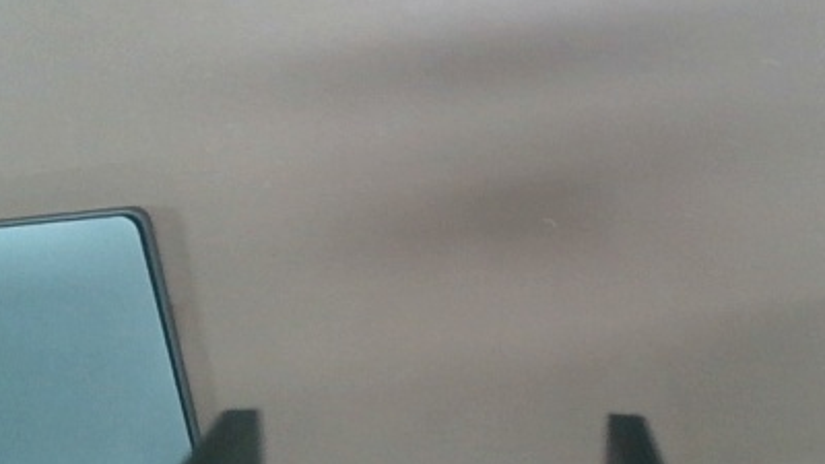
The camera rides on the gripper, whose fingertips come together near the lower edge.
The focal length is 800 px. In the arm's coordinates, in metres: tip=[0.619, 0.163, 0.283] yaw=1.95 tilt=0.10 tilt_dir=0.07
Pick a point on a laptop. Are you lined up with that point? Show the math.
Laptop: pixel (7, 390)
Spot straight below the gripper: (483, 155)
Error right in the picture ≈ -0.287 m
Error up in the picture ≈ -0.141 m
Picture right, in the arm's axes = (cos(yaw), sin(yaw)) = (cos(1.95), sin(1.95)) = (-0.370, 0.929)
Picture up, in the arm's axes = (-sin(yaw), cos(yaw)) = (-0.929, -0.370)
Move = error right · picture right + error up · picture up = -0.287 · (-0.370, 0.929) + (-0.141) · (-0.929, -0.370) = (0.237, -0.214) m
Target = tip + move = (0.619, 0.163) + (0.237, -0.214) = (0.856, -0.051) m
Distance to move = √(0.237² + (-0.214)²) = 0.319 m
Lined up (within 0.02 m)? 0.319 ≥ 0.02, so no
